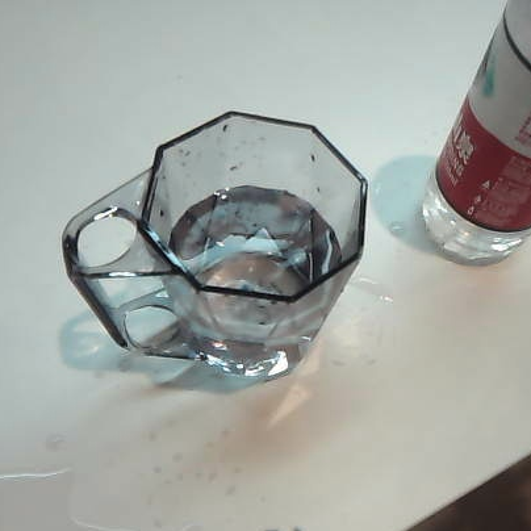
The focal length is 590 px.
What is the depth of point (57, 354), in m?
0.28
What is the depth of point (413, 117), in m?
0.38
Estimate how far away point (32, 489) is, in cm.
25.3
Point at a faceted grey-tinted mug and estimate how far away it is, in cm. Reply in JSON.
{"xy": [217, 259], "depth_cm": 29.4}
